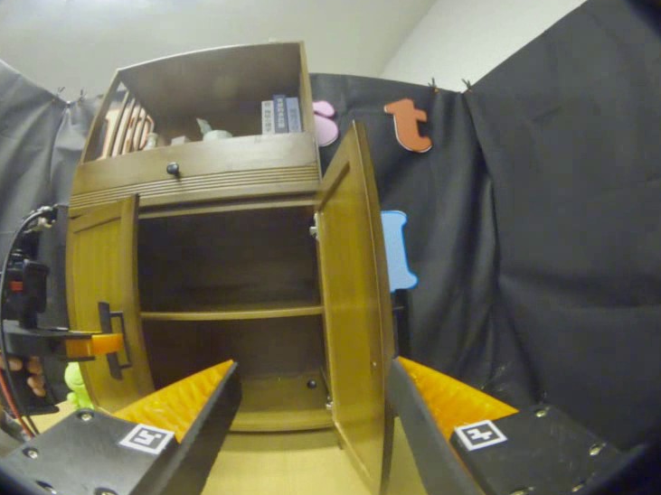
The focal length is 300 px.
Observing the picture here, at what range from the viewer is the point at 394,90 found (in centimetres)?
116.2

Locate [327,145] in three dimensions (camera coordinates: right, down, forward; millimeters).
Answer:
(-6, -433, 1028)

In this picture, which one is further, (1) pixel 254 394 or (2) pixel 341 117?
(2) pixel 341 117

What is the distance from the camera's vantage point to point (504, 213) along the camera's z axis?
1004mm

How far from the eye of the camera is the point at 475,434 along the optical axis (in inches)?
2.61

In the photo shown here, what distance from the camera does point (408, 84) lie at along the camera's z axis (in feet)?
3.913

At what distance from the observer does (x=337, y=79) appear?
1113 mm

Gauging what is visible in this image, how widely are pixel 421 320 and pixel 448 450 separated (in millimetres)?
952

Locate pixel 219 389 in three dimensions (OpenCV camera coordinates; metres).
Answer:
(-0.050, 0.075, 0.112)

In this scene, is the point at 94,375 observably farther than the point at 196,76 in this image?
No

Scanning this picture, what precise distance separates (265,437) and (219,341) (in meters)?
0.354

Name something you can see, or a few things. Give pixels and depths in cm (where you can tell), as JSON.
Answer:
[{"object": "light wooden floor", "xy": [285, 492]}, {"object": "wooden shoe cabinet", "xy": [203, 174], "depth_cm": 49.3}]

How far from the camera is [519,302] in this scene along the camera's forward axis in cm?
89.6

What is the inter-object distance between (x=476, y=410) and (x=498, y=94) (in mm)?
1401

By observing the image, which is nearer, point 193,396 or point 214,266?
point 193,396

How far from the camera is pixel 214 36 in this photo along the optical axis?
1.641 metres

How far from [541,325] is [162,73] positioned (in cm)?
156.7

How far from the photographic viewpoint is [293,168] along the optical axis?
0.523 metres
